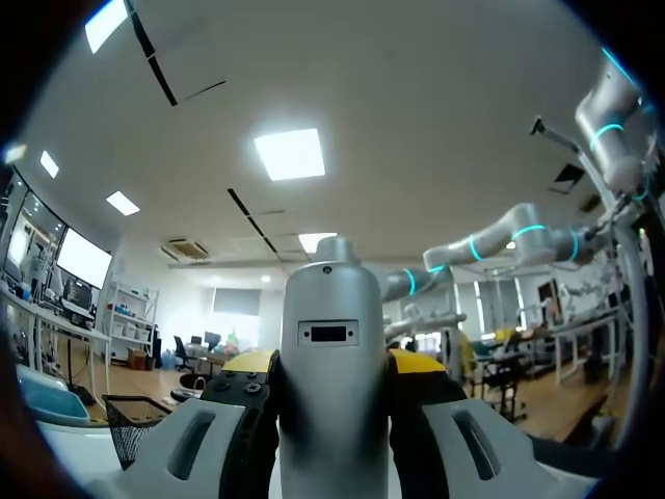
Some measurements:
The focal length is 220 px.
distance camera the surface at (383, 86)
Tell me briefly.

The distance from the camera to the surface at (383, 86) is 1.31 m.

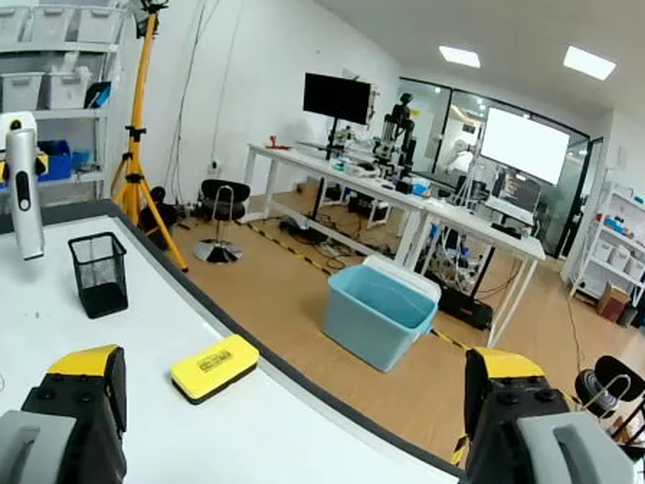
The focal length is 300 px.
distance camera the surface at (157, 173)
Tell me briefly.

The distance from the camera to the surface at (157, 173) is 2.37 m.

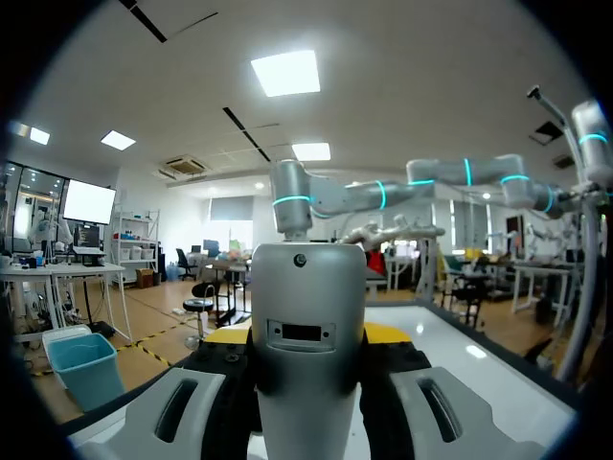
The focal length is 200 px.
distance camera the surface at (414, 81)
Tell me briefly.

The distance from the camera to the surface at (414, 81) is 1.43 m.

